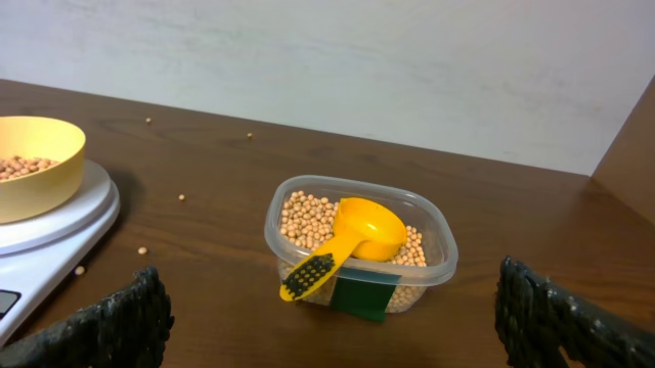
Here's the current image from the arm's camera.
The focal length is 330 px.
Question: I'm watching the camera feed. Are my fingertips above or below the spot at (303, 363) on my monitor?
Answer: above

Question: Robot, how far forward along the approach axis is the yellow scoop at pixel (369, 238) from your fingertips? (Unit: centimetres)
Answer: roughly 15.0 cm

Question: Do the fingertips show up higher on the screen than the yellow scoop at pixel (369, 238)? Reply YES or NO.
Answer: NO

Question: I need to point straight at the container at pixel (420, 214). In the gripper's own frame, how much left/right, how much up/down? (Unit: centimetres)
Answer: right by 9.3 cm / down by 9.3 cm

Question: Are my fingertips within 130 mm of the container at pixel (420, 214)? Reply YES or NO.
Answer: NO

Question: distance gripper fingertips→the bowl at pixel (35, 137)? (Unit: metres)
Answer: roughly 0.356 m

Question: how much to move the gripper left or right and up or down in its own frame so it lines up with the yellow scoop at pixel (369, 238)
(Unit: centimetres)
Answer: right by 3.5 cm / down by 7.9 cm

